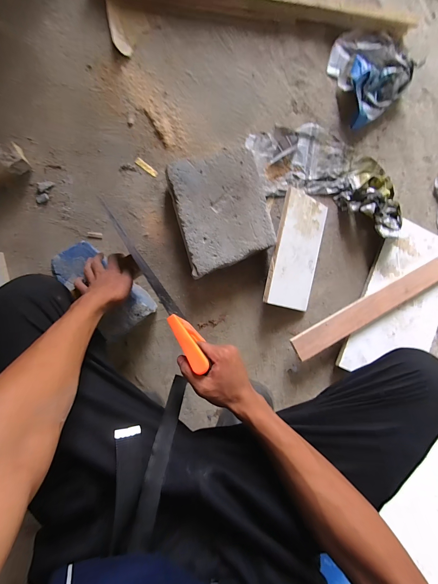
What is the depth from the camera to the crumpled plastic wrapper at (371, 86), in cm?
66.8
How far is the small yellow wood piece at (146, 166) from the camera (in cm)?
62.9
